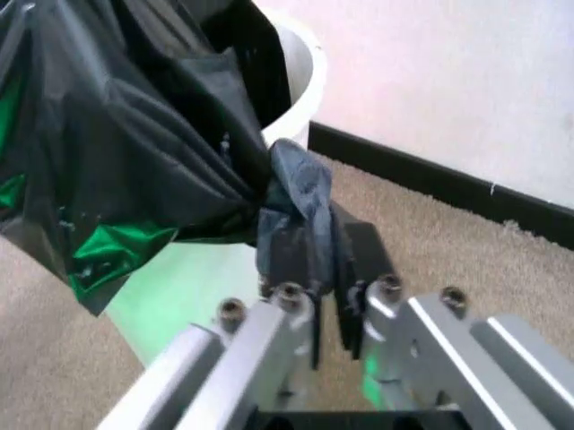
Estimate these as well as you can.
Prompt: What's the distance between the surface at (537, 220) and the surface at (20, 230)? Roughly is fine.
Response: 61 centimeters

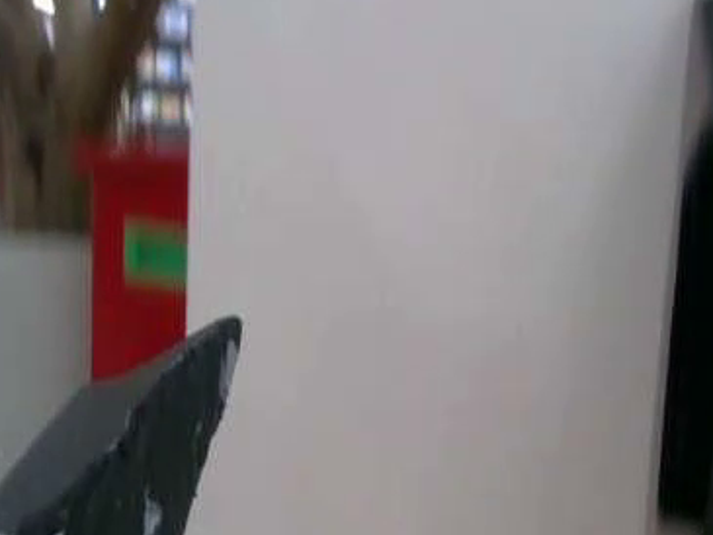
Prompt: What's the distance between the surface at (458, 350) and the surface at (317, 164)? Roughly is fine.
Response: 16 centimeters

